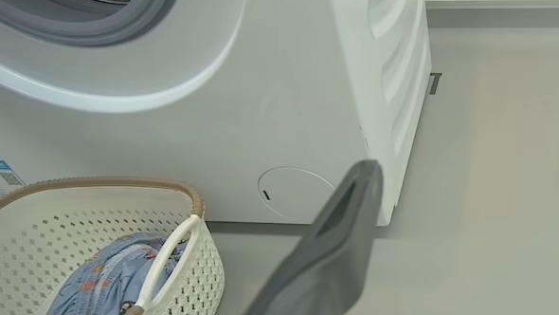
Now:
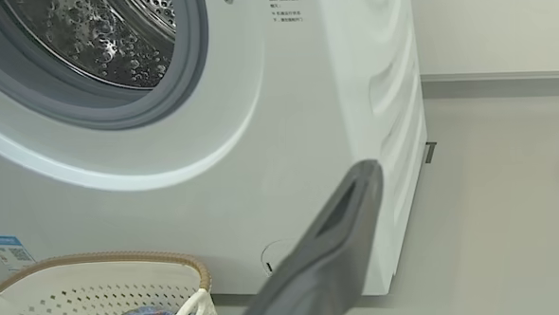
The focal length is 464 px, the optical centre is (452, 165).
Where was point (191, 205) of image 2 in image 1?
[180, 129]
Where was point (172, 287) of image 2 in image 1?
[167, 213]
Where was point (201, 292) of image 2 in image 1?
[194, 218]
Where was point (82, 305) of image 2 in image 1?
[77, 230]
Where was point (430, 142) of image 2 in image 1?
[435, 73]
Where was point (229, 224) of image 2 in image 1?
[221, 150]
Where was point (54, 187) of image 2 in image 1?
[37, 108]
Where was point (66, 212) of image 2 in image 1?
[52, 135]
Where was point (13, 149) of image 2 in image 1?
out of view
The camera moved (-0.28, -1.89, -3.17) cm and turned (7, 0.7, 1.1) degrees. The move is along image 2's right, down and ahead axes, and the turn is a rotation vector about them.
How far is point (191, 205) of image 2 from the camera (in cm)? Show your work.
Same point in image 1: (180, 129)
Lens distortion: small
With the camera's turn undone = (180, 129) rotated by (-7, -0.7, -1.1) degrees = (173, 191)
Disparity in x = 173 - 191 = -18 px
Pixels from centre = 173 - 452 = -279 px
Depth = (focal length * move right - pixels from centre * move ahead) / disparity = (464 * (-0.28) - (-279) * (-3.17)) / (-18) = (-129.92 - 884.43) / (-18) = -1014.35 / (-18) = 56.4 cm
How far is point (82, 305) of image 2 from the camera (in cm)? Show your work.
Same point in image 1: (77, 230)
Lens distortion: too large to triangulate
Depth by eye ≈ 60.2 cm
